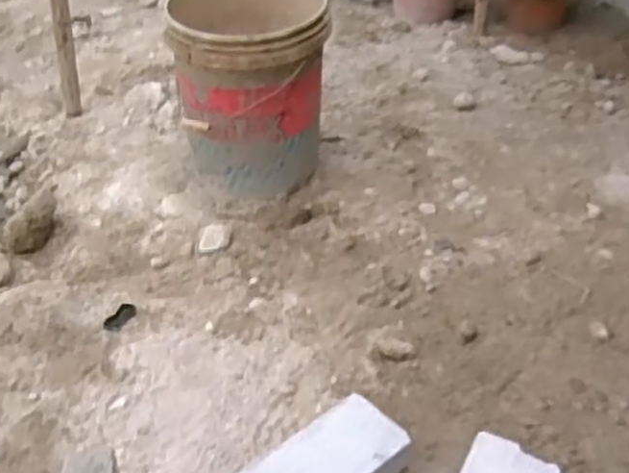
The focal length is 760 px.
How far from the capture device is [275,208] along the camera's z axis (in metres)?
1.479

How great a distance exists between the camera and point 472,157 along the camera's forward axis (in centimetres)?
161.9

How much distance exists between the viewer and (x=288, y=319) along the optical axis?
1.185 meters

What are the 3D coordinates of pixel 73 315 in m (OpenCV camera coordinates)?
(-0.382, 0.125, 1.195)

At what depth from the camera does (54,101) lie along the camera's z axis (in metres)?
1.988

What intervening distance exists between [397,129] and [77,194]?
0.720 m

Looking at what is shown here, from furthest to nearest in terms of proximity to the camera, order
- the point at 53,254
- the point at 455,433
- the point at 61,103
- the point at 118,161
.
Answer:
the point at 61,103 → the point at 118,161 → the point at 53,254 → the point at 455,433

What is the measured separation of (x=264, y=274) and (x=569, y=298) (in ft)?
1.625

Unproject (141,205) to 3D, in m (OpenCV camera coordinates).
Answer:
(-0.339, -0.061, 1.471)

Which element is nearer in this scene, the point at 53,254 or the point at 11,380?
the point at 11,380

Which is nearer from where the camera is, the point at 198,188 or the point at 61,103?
the point at 198,188

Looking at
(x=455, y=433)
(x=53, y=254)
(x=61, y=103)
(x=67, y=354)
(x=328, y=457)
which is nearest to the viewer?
(x=328, y=457)

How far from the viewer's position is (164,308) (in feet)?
4.002

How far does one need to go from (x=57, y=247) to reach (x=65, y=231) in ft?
0.131

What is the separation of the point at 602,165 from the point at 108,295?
39.96 inches

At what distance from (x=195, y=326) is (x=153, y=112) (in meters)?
0.827

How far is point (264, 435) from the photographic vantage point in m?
0.982

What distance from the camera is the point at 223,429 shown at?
0.995 metres

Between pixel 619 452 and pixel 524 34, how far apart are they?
1.622m

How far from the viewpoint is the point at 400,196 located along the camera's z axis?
1.486 meters

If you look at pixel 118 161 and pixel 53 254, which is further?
pixel 118 161

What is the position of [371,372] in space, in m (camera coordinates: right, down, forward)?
(0.079, 0.189, 1.085)

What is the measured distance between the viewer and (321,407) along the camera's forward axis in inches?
40.24
